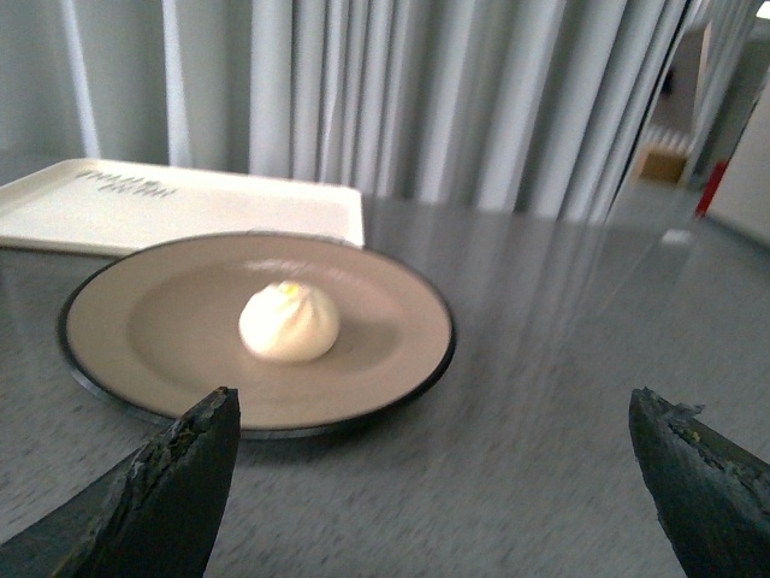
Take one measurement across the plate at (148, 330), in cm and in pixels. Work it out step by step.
True size ≈ 20.9 cm
Opposite edges: (60, 335), (454, 335)
Apparent size = 454 − 60 = 394 px
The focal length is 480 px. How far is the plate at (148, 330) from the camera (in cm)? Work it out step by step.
Distance from the camera = focal length × true size / apparent size = 480 × 20.9 / 394 = 25.5 cm
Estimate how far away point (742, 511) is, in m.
0.070
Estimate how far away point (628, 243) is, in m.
0.686
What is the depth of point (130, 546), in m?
0.066
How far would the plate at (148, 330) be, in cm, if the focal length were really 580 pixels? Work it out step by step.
Distance from the camera = focal length × true size / apparent size = 580 × 20.9 / 394 = 30.8 cm
